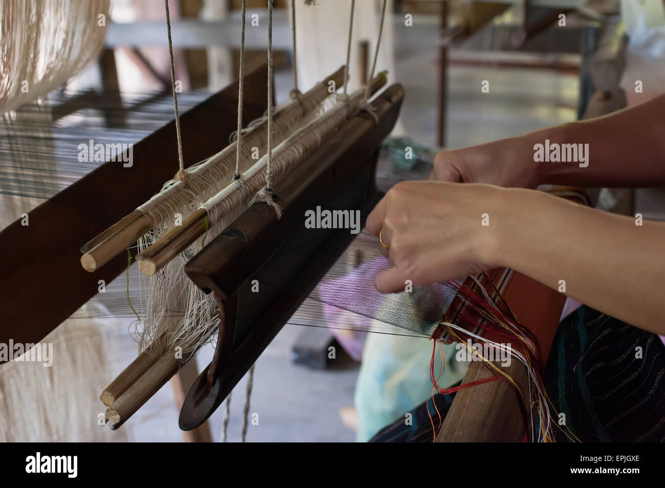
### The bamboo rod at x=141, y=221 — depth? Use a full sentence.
The bamboo rod at x=141, y=221 lies at roughly 85.4cm from the camera.

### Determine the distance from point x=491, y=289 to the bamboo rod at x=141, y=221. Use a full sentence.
The segment joining point x=491, y=289 and the bamboo rod at x=141, y=221 has a length of 39.8cm.

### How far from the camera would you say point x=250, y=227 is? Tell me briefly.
The picture puts point x=250, y=227 at a depth of 87.5cm.

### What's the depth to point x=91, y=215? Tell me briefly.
The range from the camera to point x=91, y=215 is 102.9cm.

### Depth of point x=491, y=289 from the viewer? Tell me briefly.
The camera sees point x=491, y=289 at a depth of 101.1cm.

